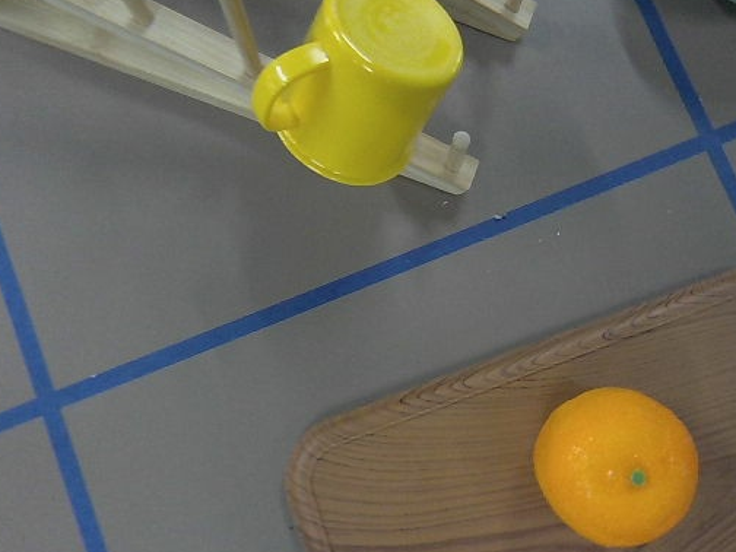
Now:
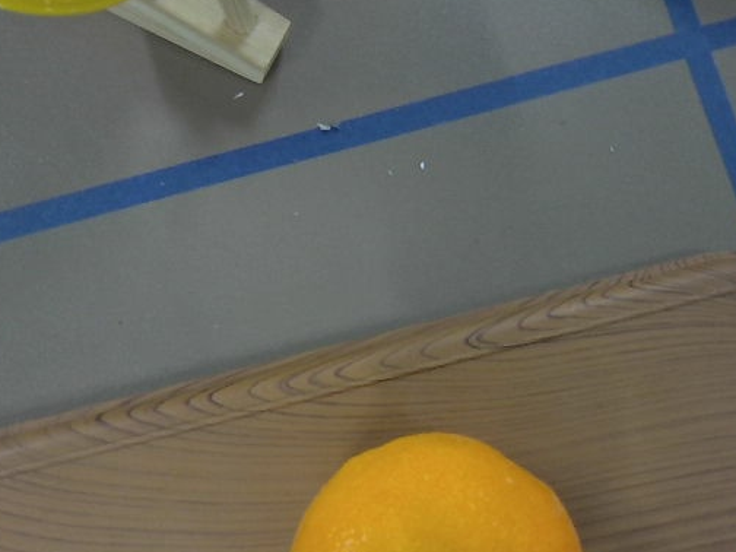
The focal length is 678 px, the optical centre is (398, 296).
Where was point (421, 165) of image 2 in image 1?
[557, 233]
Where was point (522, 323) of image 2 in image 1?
[633, 322]
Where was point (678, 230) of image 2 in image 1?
[713, 256]
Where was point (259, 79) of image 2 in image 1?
[458, 193]
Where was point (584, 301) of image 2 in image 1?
[666, 306]
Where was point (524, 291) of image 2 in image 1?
[627, 303]
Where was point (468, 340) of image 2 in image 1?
[604, 336]
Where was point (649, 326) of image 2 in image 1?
[705, 317]
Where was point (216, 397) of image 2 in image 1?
[467, 382]
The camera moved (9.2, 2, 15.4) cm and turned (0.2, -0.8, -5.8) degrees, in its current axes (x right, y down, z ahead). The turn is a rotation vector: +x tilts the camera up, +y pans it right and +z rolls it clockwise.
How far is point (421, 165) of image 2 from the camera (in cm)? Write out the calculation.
Same point in image 1: (557, 233)
Lens distortion: small
Corrected for the turn = (557, 233) rotated by (-0.2, 0.8, 5.8) degrees = (572, 252)
Shift in x = 572 - 421 = 151 px
Pixels from centre = 572 - 398 = 174 px
Depth = (focal length × move right - pixels from centre × move ahead) / shift = (678 × 9.2 - 174 × 15.4) / 151 = (6237.6 - 2679.6) / 151 = 3558 / 151 = 23.6 cm
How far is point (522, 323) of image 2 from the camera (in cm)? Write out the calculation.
Same point in image 1: (633, 322)
Lens distortion: small
Corrected for the turn = (633, 322) rotated by (-0.2, 0.8, 5.8) degrees = (640, 349)
Shift in x = 640 - 522 = 118 px
Pixels from centre = 640 - 398 = 242 px
Depth = (focal length × move right - pixels from centre × move ahead) / shift = (678 × 9.2 - 242 × 15.4) / 118 = (6237.6 - 3726.8) / 118 = 2510.8 / 118 = 21.3 cm
